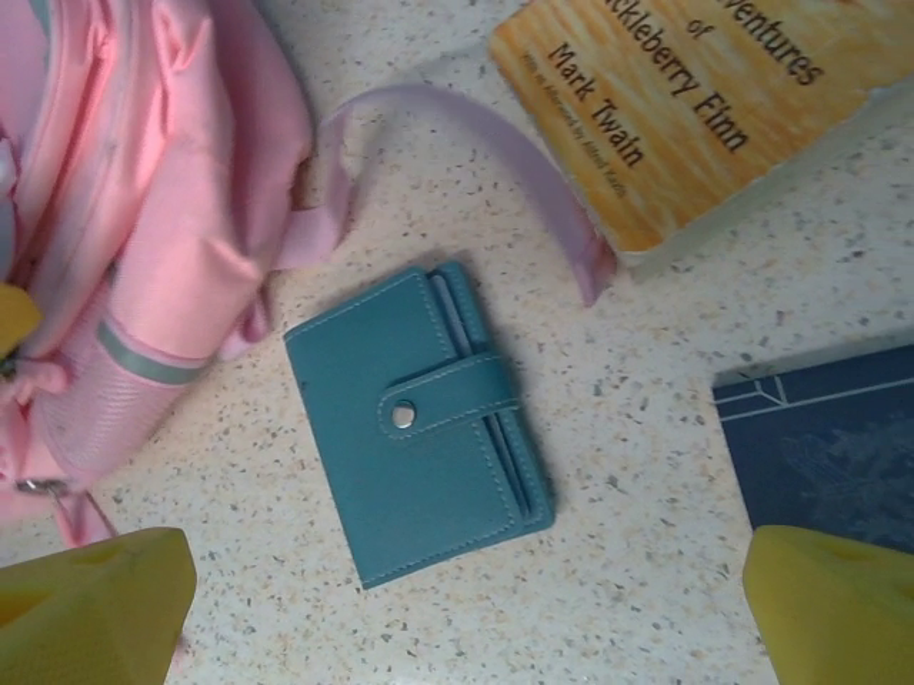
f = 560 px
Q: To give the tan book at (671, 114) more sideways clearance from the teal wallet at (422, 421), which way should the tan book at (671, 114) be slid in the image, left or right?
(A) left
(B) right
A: B
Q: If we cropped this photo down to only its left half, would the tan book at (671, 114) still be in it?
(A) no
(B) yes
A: A
